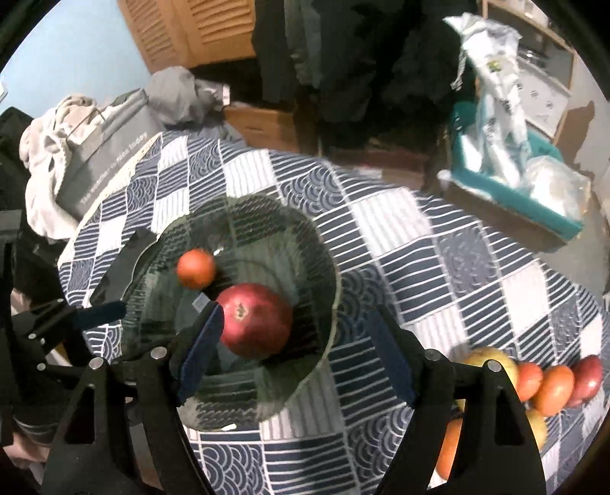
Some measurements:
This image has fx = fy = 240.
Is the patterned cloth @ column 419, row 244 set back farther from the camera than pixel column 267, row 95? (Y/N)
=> N
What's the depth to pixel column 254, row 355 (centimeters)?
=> Approximately 17.4 centimeters.
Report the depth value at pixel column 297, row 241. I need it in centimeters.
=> The camera is 25.8 centimeters from pixel column 297, row 241.
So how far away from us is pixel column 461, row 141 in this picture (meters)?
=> About 0.312 meters from the camera.
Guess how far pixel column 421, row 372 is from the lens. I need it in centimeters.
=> That's 6.2 centimeters.
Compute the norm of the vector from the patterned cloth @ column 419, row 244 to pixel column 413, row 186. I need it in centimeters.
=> approx 41.6 centimeters
